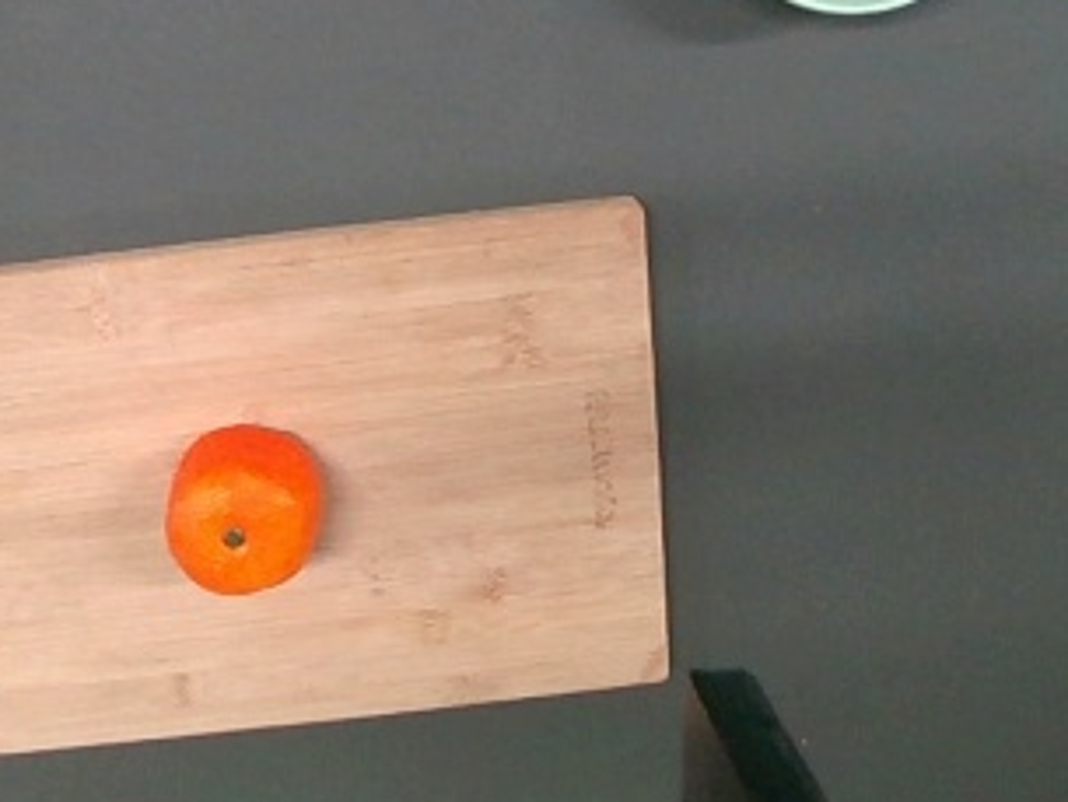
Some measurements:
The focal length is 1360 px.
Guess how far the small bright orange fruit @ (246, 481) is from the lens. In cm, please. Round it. 57 centimeters.
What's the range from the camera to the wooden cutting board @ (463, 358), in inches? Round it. 24 inches.
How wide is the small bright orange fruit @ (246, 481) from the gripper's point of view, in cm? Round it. 7 centimeters.
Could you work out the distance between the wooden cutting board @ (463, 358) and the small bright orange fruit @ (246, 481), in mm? 113 millimeters.
